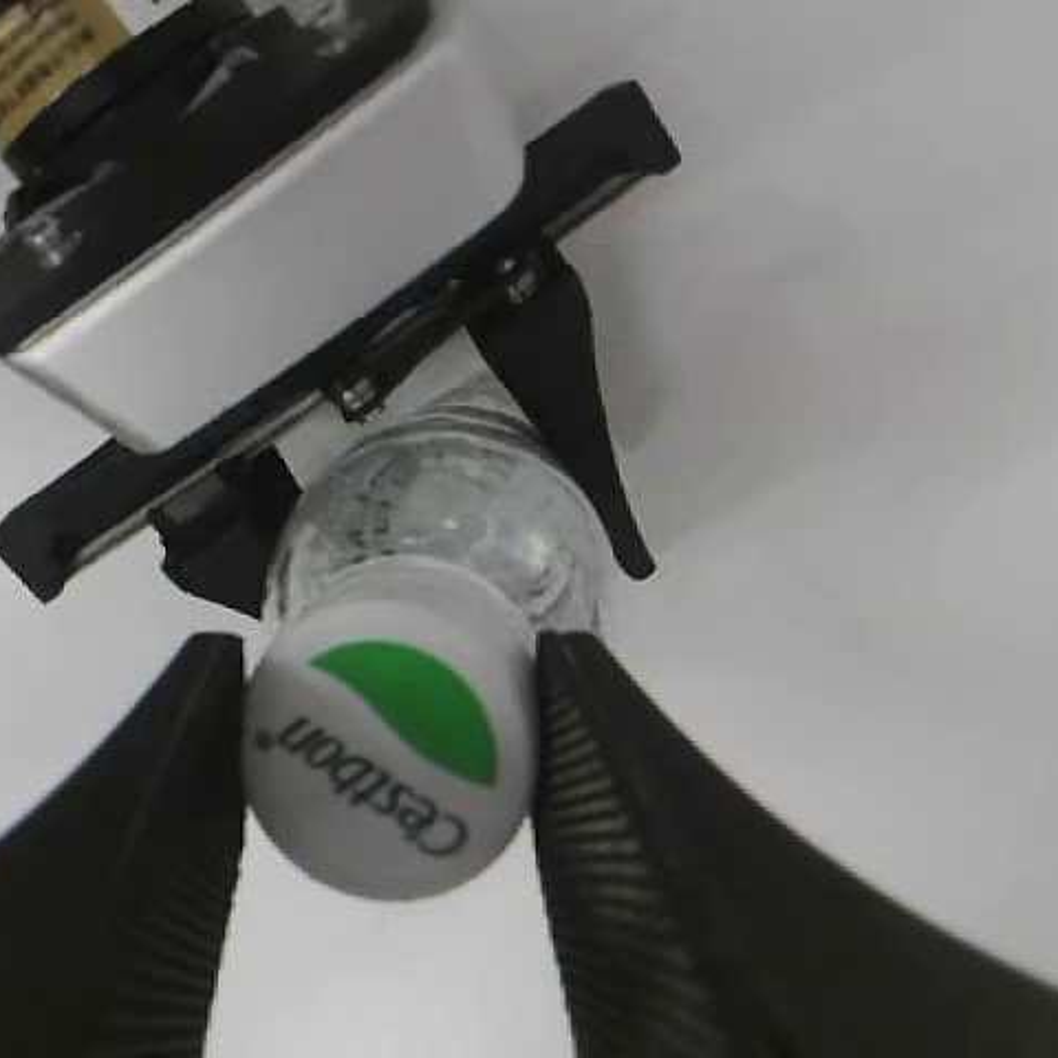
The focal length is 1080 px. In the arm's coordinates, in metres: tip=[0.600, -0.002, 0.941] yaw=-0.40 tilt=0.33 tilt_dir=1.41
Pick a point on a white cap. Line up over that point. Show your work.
White cap: at (389, 761)
Going straight down, the gripper lands at: (393, 715)
Error right in the picture ≈ 0.000 m
Error up in the picture ≈ -0.001 m
Picture right, in the arm's axes = (cos(yaw), sin(yaw)) = (cos(-0.40), sin(-0.40)) = (0.921, -0.389)
Picture up, in the arm's axes = (-sin(yaw), cos(yaw)) = (0.389, 0.921)
Move = error right × picture right + error up × picture up = 0.000 × (0.921, -0.389) + (-0.001) × (0.389, 0.921) = (0.000, -0.001) m
New position = tip + move = (0.600, -0.002) + (0.000, -0.001) = (0.600, -0.003) m
Length of the move = √(0.000² + (-0.001)²) = 0.001 m
Lined up before the move (within 0.02 m)? 0.001 < 0.02, so yes
